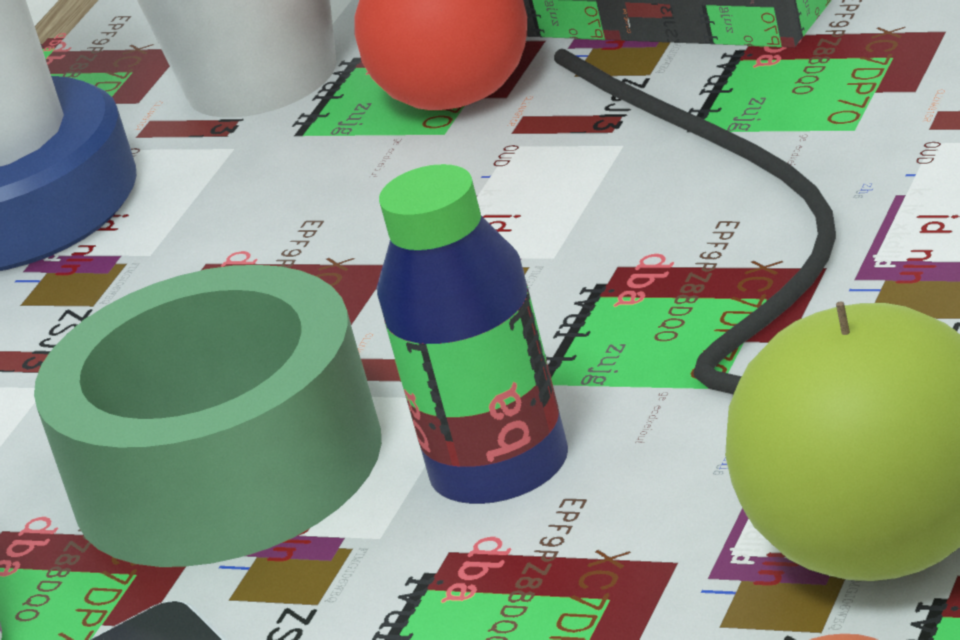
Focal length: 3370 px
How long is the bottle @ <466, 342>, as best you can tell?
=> 11.2 centimeters.
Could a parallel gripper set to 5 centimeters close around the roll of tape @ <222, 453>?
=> No
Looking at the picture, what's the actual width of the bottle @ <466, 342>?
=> 4.6 centimeters, roughly.
